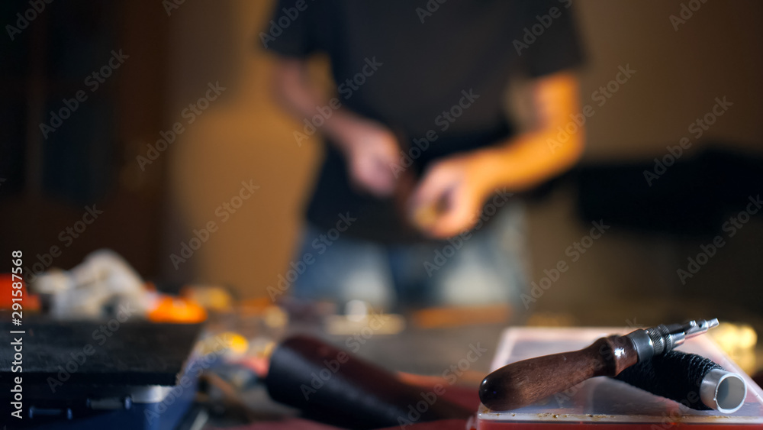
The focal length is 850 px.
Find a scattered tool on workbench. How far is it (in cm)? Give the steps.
Pixel: (582, 365)
Endpoints: (479, 395), (717, 321)
Span in the image = sqrt((717 - 479)^2 + (395 - 321)^2) = 249 px
True span ≈ 15.8 cm
Distance from the camera = focal length * true span / span in the image = 850 * 15.8 / 249 = 53.9 cm
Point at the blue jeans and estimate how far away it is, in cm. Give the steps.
Pixel: (419, 268)
Endpoints: (293, 282), (524, 261)
Span in the image = sqrt((524 - 293)^2 + (282 - 261)^2) = 232 px
True span ≈ 33.6 cm
Distance from the camera = focal length * true span / span in the image = 850 * 33.6 / 232 = 123.1 cm
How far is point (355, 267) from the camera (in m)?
1.200
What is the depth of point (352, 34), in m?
1.224
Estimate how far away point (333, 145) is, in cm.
123.8
